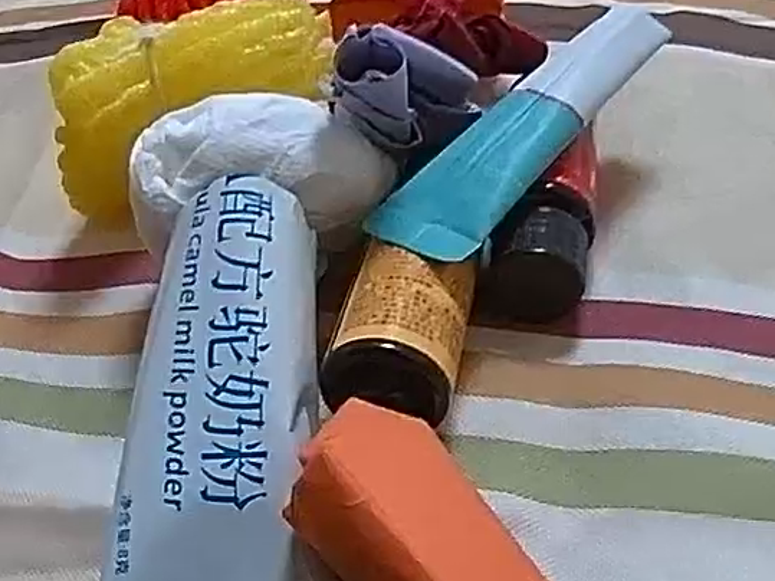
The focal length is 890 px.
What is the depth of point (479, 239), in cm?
16.3
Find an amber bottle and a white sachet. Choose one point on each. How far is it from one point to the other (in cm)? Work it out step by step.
Amber bottle: at (404, 324), depth ≈ 15.1 cm
White sachet: at (210, 460), depth ≈ 13.4 cm
Offset across the image ≈ 3.7 cm
Depth offset = 15.1 − 13.4 = 1.7 cm
Straight-line distance = √(offset across the image² + depth offset²) = √(3.7² + 1.7²) = 4.1 cm
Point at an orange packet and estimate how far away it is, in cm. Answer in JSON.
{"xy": [447, 568], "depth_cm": 11.6}
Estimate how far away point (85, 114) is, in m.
0.182
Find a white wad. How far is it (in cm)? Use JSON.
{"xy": [253, 158], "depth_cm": 16.1}
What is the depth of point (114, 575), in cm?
12.9
